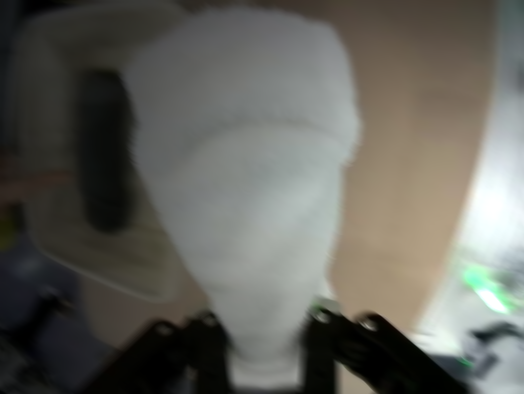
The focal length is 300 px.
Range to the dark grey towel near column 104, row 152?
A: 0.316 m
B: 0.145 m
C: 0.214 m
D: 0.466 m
A: 0.316 m
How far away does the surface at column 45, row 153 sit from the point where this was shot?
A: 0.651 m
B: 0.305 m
B: 0.305 m
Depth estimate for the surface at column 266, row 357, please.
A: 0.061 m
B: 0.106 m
B: 0.106 m
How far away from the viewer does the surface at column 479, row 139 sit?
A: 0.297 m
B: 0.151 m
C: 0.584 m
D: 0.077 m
A: 0.297 m
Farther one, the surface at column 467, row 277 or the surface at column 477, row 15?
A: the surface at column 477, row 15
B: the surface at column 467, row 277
B: the surface at column 467, row 277
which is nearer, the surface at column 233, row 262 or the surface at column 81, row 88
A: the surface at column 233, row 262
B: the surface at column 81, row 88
A: the surface at column 233, row 262
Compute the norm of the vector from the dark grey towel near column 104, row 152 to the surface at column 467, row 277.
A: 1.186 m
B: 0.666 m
B: 0.666 m
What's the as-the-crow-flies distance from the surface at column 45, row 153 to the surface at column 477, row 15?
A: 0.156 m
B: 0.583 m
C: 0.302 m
B: 0.583 m
